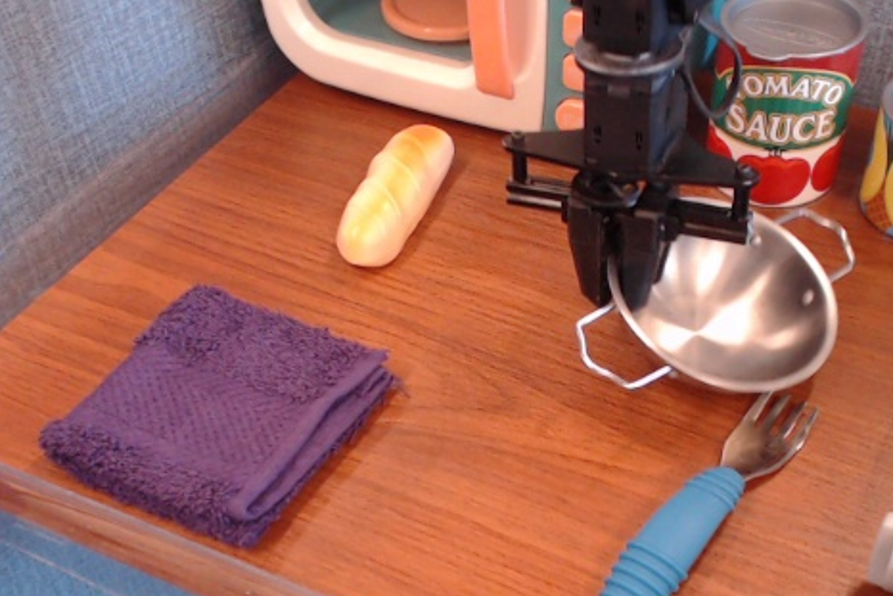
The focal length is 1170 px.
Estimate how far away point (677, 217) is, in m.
0.459
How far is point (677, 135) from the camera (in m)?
0.465
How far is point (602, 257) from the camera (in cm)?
48.2
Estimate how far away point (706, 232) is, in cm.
45.9
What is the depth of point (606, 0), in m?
0.407
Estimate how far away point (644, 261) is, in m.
0.467
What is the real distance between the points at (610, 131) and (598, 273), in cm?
6.5
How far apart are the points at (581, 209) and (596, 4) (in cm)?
8.2
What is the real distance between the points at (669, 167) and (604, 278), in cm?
6.3
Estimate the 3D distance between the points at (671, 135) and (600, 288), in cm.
7.1
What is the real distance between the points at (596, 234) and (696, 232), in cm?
3.9
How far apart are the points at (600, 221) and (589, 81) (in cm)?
6.0
